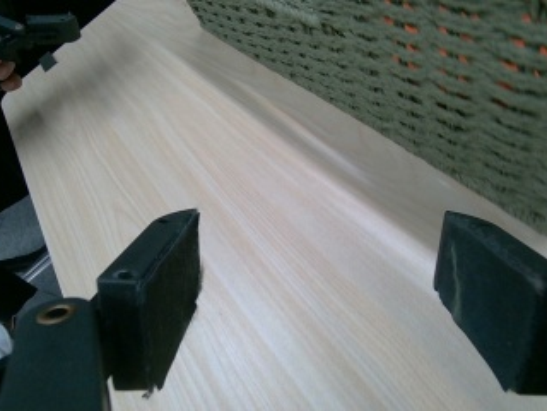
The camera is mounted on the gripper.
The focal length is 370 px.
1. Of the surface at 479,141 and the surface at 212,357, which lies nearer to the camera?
The surface at 479,141
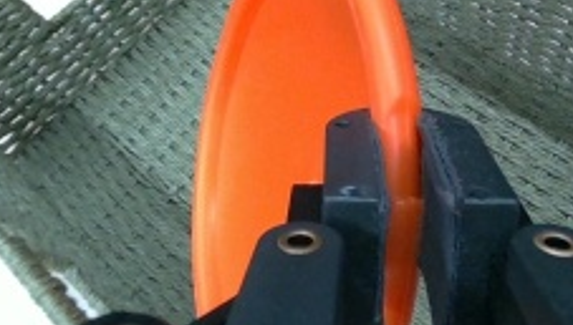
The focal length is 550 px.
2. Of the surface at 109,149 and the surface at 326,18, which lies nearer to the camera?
The surface at 326,18
